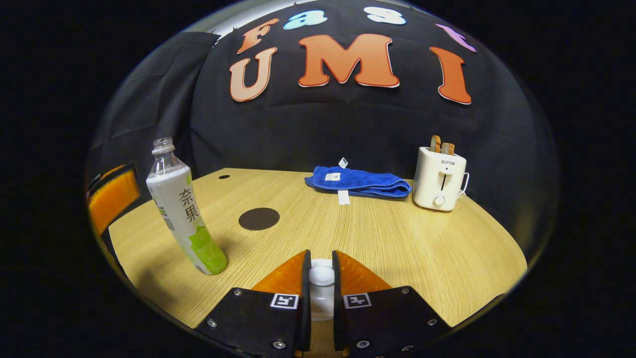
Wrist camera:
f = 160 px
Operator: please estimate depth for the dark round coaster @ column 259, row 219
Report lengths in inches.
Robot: ~13.1 in
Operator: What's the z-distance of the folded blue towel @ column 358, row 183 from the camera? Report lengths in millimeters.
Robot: ~474 mm
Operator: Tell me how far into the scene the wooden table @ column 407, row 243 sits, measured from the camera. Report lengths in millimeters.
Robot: ~238 mm
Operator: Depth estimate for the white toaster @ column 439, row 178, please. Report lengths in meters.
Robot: ~0.301 m
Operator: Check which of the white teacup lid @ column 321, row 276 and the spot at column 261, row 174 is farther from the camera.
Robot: the spot at column 261, row 174
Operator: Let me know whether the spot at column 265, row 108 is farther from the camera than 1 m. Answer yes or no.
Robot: no
